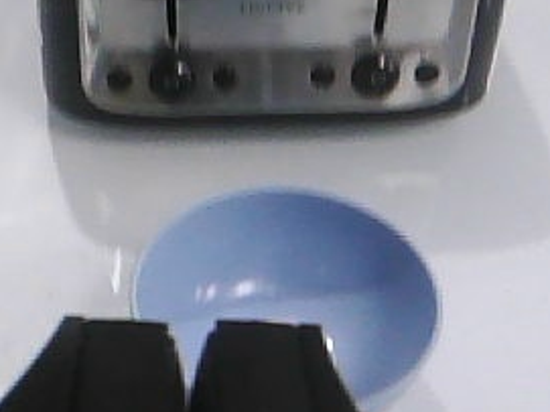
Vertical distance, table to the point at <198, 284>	2.2 cm
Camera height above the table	38.6 cm
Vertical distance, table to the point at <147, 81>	4.6 cm
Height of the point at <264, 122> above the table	1.5 cm
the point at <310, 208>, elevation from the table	4.9 cm
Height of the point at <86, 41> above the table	7.4 cm
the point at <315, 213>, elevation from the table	4.7 cm
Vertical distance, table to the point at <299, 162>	0.0 cm
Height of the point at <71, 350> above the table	30.1 cm
